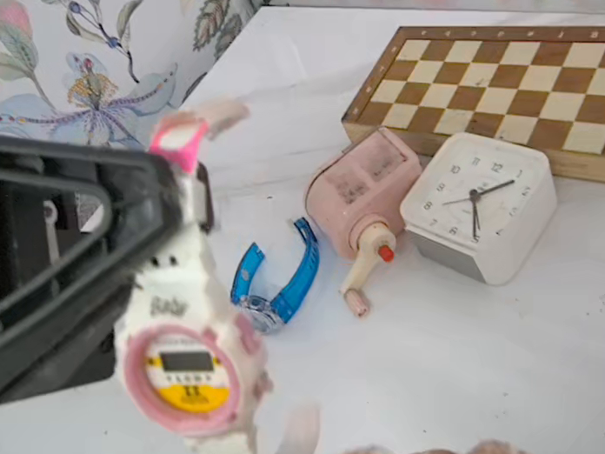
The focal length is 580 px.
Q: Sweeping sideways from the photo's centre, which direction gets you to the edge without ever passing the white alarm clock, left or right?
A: Left
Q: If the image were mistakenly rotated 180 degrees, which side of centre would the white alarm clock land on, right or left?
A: Left
